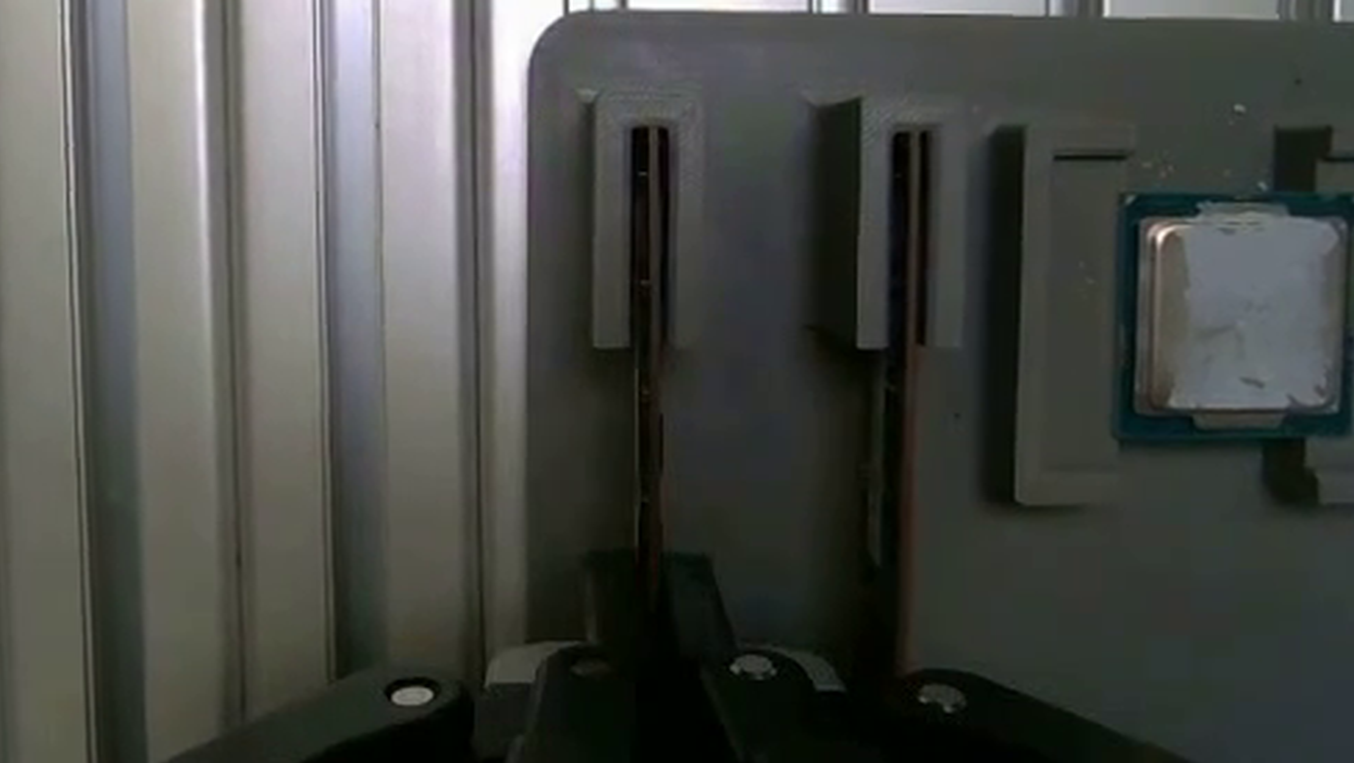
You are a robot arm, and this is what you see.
* **depth at the square silver processor:** 6.3 inches
* **gripper opening for the square silver processor:** 1.2 inches
